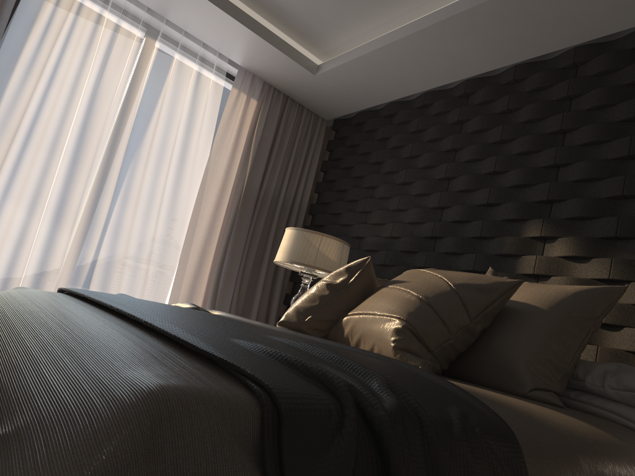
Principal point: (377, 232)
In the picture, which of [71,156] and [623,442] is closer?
[623,442]

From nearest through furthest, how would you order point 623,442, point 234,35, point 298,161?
1. point 623,442
2. point 234,35
3. point 298,161

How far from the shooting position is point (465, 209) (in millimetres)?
3256

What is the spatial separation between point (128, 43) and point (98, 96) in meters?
0.43

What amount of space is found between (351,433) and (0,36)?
11.4 feet

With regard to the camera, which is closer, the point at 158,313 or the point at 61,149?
the point at 158,313

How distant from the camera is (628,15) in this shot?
267cm

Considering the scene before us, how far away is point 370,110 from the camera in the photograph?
462 cm

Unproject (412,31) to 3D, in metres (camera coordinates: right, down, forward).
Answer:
(0.21, -1.21, 3.28)

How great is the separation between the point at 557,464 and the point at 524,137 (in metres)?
2.23

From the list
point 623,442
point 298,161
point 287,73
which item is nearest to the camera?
point 623,442

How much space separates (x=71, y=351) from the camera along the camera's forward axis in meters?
0.87

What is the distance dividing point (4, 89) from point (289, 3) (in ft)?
5.88

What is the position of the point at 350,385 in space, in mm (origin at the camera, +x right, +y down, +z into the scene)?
(-42, 240, 856)

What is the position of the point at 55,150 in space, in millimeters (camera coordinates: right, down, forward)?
(-1985, -508, 3363)

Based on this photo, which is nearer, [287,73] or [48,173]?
[48,173]

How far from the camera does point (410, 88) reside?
13.0ft

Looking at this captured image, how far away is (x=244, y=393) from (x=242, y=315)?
3.76 metres

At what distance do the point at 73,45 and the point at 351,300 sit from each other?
104 inches

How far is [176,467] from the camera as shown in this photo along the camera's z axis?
2.09ft

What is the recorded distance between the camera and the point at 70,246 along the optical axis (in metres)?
3.53

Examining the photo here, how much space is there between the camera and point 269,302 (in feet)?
14.9

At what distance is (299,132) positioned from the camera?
4718 mm
